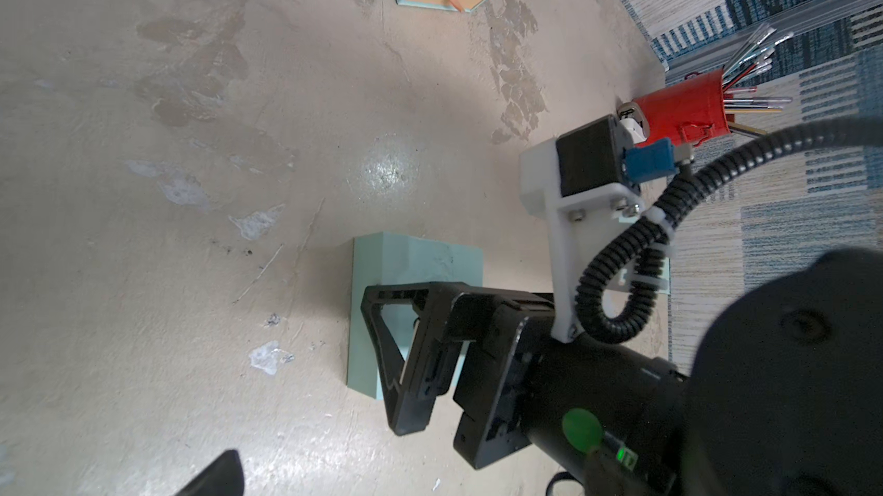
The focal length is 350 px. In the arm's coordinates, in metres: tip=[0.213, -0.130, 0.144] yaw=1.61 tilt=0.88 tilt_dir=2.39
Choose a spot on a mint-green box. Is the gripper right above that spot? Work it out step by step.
Mint-green box: at (420, 264)
Where the gripper would land: (266, 383)
Gap right in the image ≈ 0.079 m
Gap up in the image ≈ 0.063 m
Image right, in the arm's axes = (cos(yaw), sin(yaw)) = (cos(1.61), sin(1.61)) = (-0.039, 0.999)
Image up, in the arm's axes = (-sin(yaw), cos(yaw)) = (-0.999, -0.039)
Move = gap right × image right + gap up × image up = 0.079 × (-0.039, 0.999) + 0.063 × (-0.999, -0.039) = (-0.066, 0.076) m
New position = tip + move = (0.213, -0.130) + (-0.066, 0.076) = (0.147, -0.054) m
Length of the move = √((-0.066)² + 0.076²) = 0.101 m
Lined up (within 0.02 m)? 0.101 ≥ 0.02, so no
